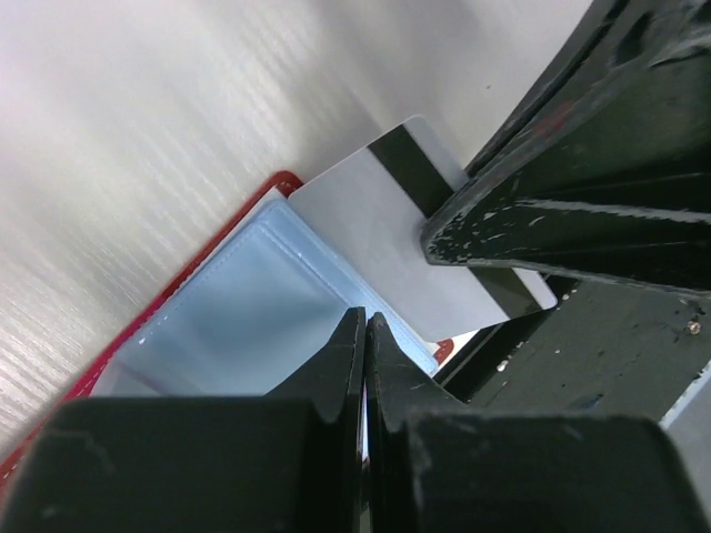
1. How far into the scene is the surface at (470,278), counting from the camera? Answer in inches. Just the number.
5.7
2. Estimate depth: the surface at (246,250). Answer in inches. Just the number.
5.5
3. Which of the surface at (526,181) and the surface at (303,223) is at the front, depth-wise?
surface at (526,181)
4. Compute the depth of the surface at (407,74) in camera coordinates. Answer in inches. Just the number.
6.1
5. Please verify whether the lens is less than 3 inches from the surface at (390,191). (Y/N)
N
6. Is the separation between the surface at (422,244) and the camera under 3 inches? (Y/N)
N
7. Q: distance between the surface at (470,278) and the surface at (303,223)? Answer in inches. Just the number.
2.3
